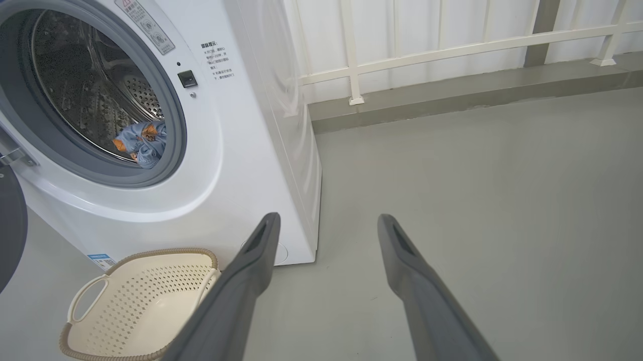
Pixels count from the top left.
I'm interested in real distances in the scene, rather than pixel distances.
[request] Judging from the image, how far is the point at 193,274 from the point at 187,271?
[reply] 1.4 cm
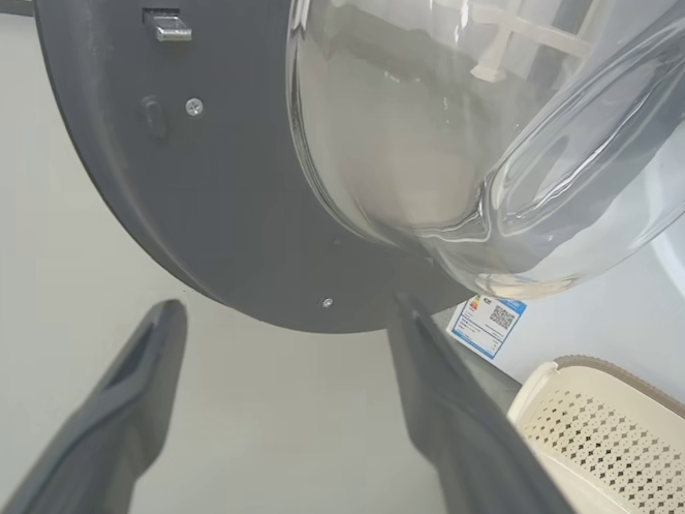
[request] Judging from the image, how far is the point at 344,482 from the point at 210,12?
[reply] 46.9 cm
